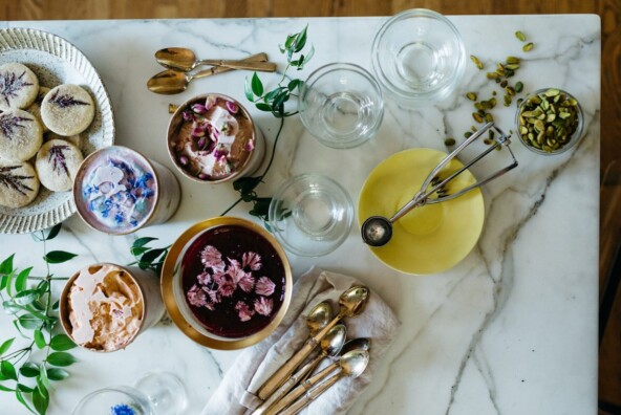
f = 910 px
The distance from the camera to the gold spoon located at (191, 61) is 42.8 in.
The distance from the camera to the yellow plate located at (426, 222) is 41.7 in.
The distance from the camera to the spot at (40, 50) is 42.9 in.
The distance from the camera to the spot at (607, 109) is 51.5 in.
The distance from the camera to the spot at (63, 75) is 43.1 in.
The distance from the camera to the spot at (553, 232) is 41.9 in.
